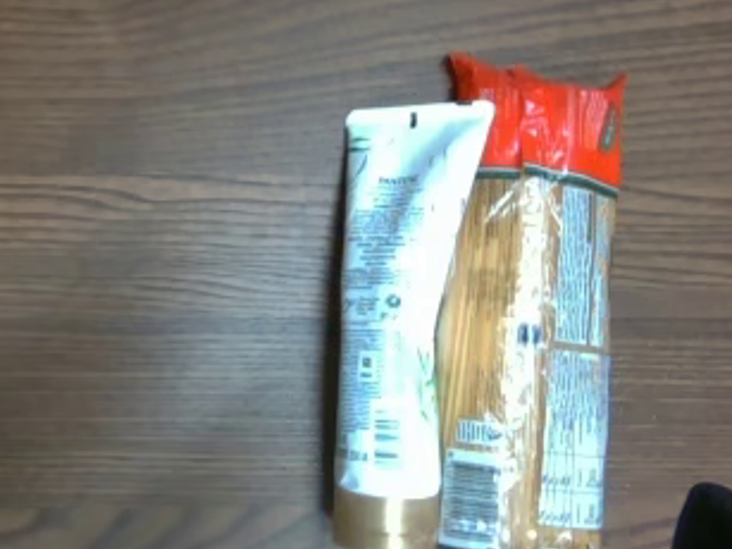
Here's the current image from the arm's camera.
How far away does the spot at <382, 447> sit from the point where this was shot? No need to be exact. Don't use digits.
Thirty-five centimetres.
What's the z-distance of the spot at <168, 173> from the camera? No need to be exact. Don't use digits.
Thirty-eight centimetres.
Range to the spot at <475, 290>? No need to be exact. Don't use digits.
Thirty-eight centimetres.
Let me know the depth of the spot at <532, 409>. No need to be exact. Don't use digits.
Thirty-eight centimetres.
How far is the spot at <311, 543> from me, looking through this camera? No need to be exact. Don't use digits.
Thirty-eight centimetres.
How far is it from the spot at <544, 485> over to the spot at <475, 290>? No need to be exact. Don't use digits.
Nine centimetres.
